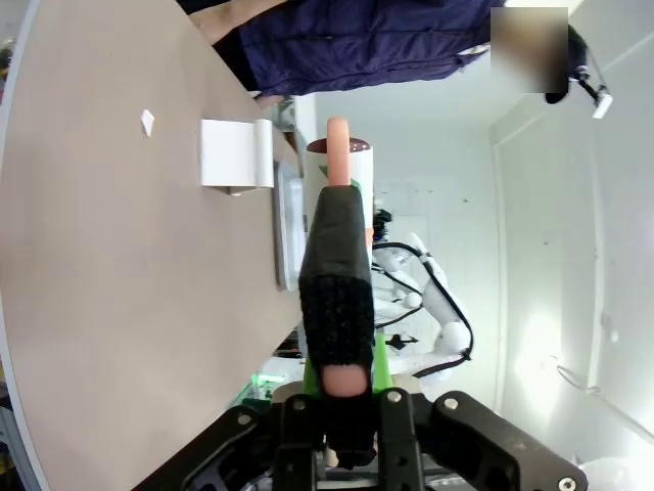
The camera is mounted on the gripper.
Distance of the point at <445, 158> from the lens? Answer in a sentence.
The point at <445, 158> is at a depth of 4.11 m.
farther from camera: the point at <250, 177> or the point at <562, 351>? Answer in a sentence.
Comparing the point at <250, 177> with the point at <562, 351>, the object at greater depth is the point at <562, 351>.
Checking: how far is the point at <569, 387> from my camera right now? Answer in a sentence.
From the lens, the point at <569, 387> is about 2.45 m away.
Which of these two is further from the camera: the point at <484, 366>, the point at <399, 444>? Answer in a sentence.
Given the point at <484, 366> and the point at <399, 444>, the farther one from the lens is the point at <484, 366>.
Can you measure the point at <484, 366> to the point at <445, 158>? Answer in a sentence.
As the crow flies, the point at <484, 366> to the point at <445, 158> is 2.55 m.
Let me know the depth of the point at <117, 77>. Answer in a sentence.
The picture puts the point at <117, 77> at a depth of 0.29 m.
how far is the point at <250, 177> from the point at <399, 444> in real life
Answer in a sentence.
Going straight from the point at <399, 444> to the point at <250, 177> covers 0.52 m.
